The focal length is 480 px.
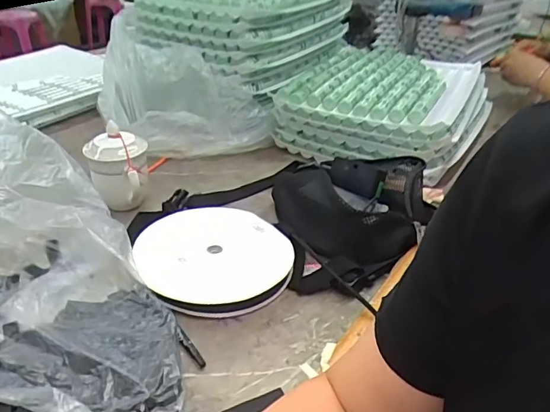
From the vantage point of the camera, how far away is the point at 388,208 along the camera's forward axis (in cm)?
64.1

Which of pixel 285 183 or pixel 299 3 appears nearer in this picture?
pixel 285 183

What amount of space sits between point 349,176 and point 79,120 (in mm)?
621

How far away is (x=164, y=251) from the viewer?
22.16 inches

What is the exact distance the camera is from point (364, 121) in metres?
0.808

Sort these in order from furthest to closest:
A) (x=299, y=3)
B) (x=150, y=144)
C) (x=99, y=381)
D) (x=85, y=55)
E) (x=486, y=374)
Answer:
(x=85, y=55) > (x=299, y=3) > (x=150, y=144) > (x=99, y=381) > (x=486, y=374)

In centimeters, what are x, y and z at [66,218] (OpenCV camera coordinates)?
(-23.4, 1.4, 53.3)

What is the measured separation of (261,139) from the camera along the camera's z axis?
90.7 cm

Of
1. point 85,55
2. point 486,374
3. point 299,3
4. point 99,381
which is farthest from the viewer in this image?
point 85,55

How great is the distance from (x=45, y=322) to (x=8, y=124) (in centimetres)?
37.7

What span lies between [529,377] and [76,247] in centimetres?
49.4

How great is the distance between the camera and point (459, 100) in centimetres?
88.9

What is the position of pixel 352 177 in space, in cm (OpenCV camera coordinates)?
(11.4, -4.2, 70.1)

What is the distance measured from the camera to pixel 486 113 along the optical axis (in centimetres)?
103.2

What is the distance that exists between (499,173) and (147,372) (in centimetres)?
34.6

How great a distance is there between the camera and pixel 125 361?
44.4 centimetres

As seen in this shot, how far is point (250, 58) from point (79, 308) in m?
0.567

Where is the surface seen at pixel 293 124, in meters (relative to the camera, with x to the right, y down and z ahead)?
(0.034, -0.152, 0.882)

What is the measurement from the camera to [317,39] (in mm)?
1072

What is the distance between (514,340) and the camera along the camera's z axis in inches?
8.98

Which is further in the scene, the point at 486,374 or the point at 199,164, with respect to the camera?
the point at 199,164

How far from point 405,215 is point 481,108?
1.698 feet
